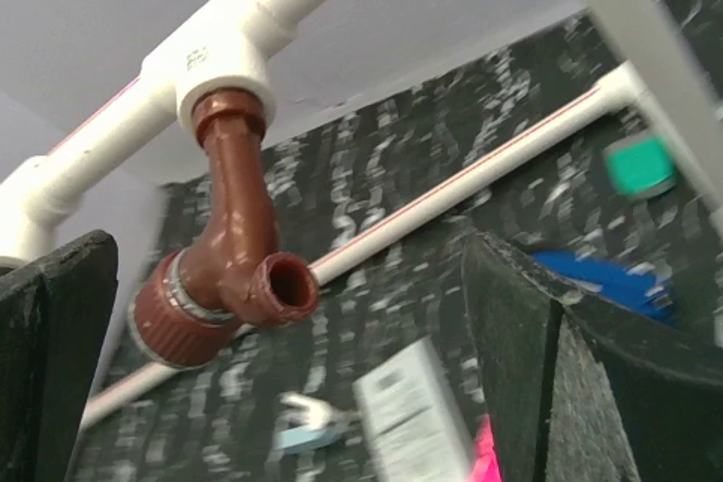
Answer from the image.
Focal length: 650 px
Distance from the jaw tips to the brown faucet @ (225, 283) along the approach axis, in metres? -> 0.019 m.
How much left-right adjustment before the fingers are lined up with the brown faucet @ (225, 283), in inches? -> Left: 0.8 in.
